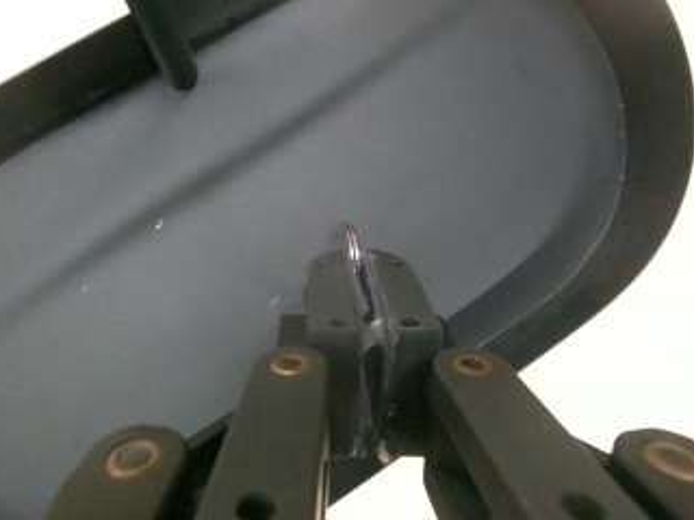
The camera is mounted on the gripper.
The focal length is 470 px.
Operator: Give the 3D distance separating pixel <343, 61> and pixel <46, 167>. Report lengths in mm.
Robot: The Euclidean distance from pixel <343, 61> to pixel <46, 167> measures 111 millimetres.
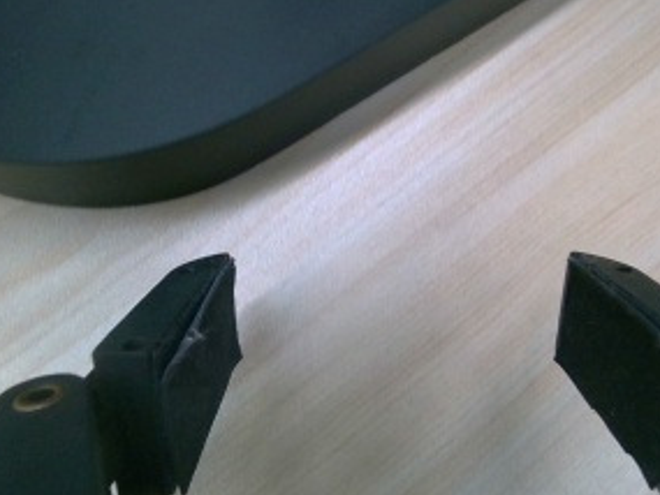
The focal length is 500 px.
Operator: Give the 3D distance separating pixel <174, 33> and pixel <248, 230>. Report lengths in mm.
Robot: The Euclidean distance from pixel <174, 33> to pixel <248, 230> measures 59 millimetres.
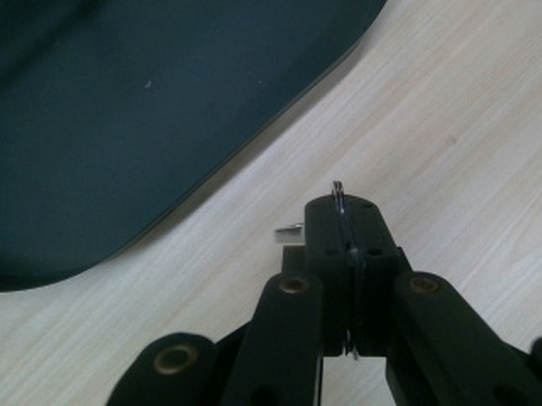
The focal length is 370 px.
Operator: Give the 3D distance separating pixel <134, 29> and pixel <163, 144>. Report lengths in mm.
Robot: The Euclidean distance from pixel <134, 29> to pixel <163, 144> measures 62 millimetres.
